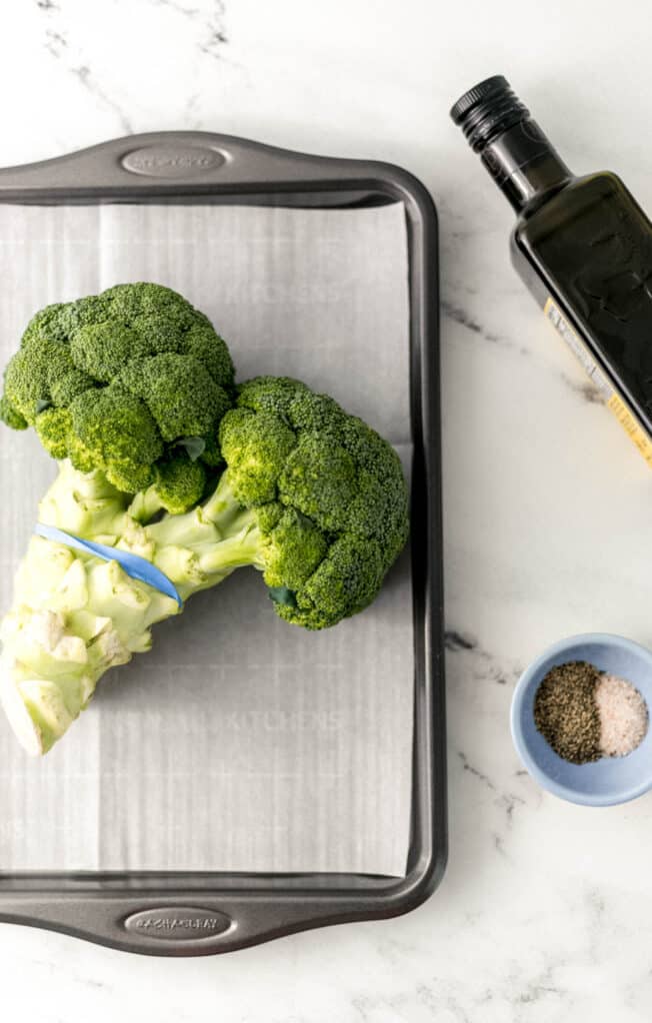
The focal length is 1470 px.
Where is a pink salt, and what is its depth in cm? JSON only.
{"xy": [620, 716], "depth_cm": 74.7}
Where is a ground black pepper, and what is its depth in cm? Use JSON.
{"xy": [570, 711], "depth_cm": 74.9}
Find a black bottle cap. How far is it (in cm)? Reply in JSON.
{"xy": [488, 112], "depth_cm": 70.9}
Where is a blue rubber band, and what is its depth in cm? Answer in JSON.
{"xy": [115, 555], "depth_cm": 70.7}
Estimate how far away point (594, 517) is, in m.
0.77
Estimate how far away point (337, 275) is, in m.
0.76
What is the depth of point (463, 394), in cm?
77.3
